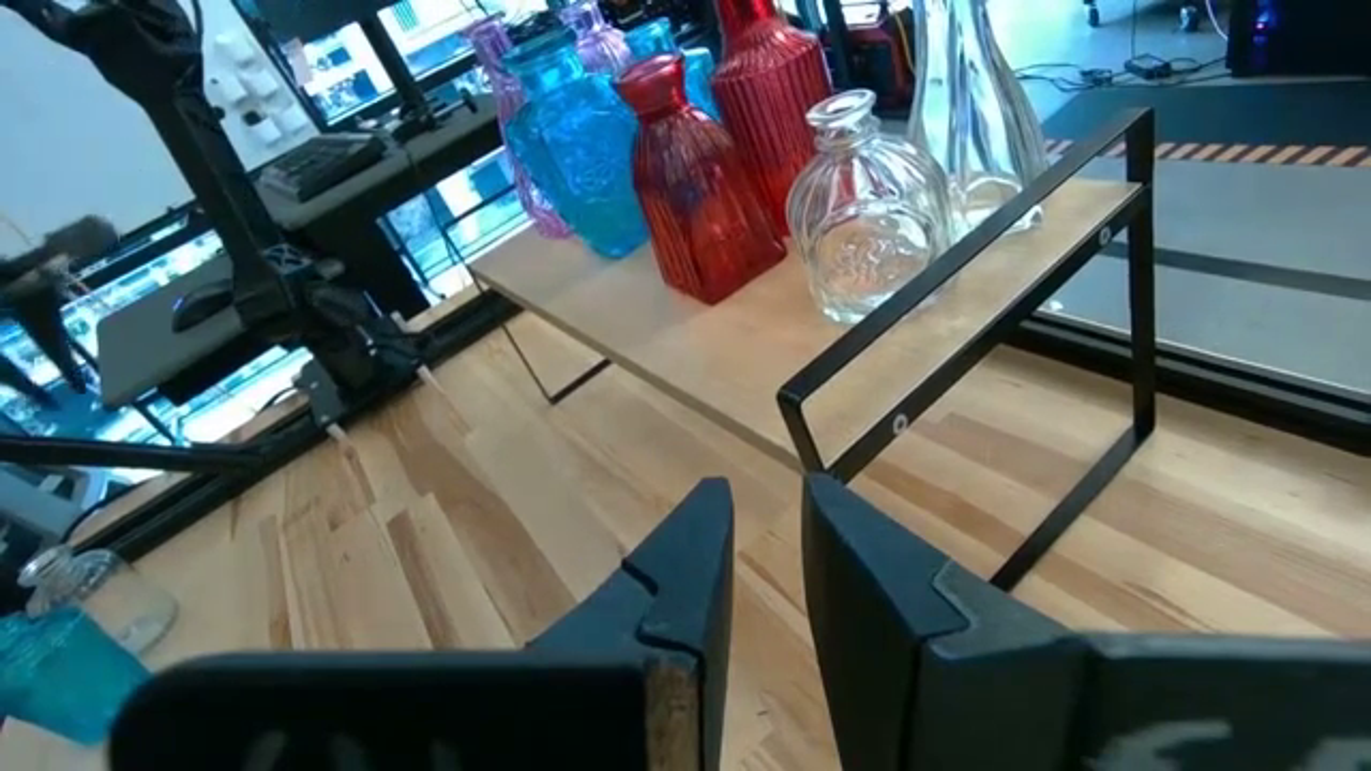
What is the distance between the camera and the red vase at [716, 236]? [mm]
338mm
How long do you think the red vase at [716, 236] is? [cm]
11.3cm
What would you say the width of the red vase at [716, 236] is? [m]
0.052m
